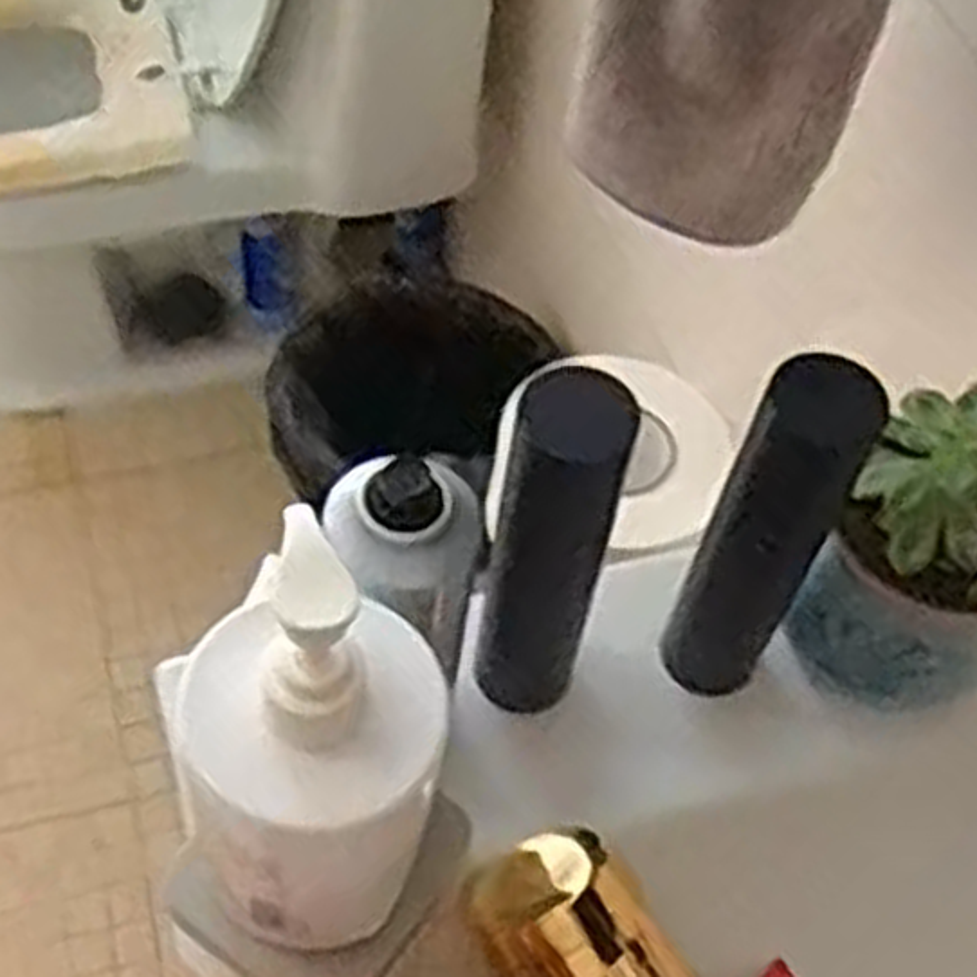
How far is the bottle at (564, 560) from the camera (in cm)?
53.7
